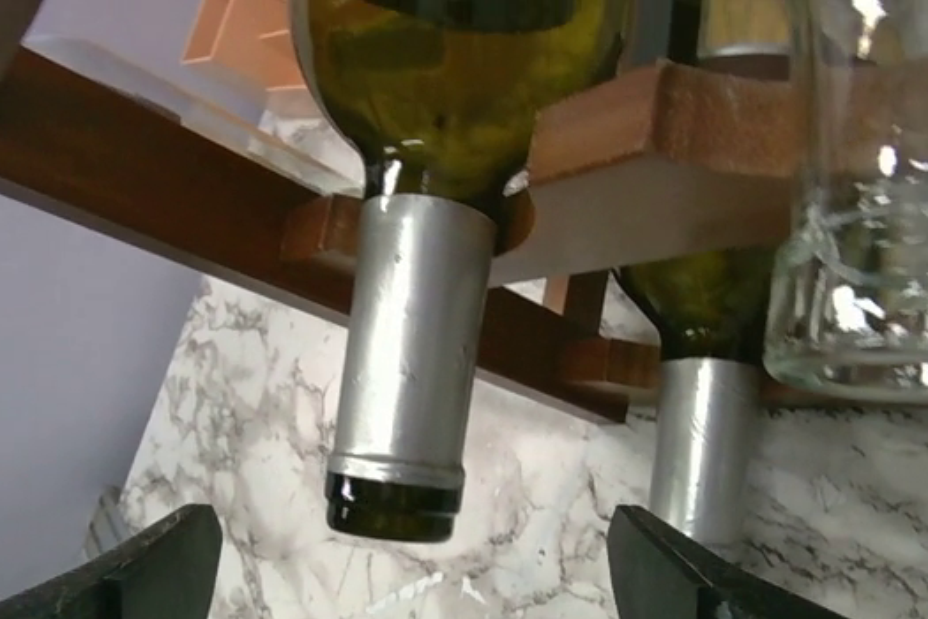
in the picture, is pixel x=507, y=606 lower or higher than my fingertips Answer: lower
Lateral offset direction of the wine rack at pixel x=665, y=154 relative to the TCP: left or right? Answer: right
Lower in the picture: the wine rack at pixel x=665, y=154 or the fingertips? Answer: the fingertips
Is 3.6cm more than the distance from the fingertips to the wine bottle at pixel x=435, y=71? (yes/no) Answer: no
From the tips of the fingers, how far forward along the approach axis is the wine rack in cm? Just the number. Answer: 2.2
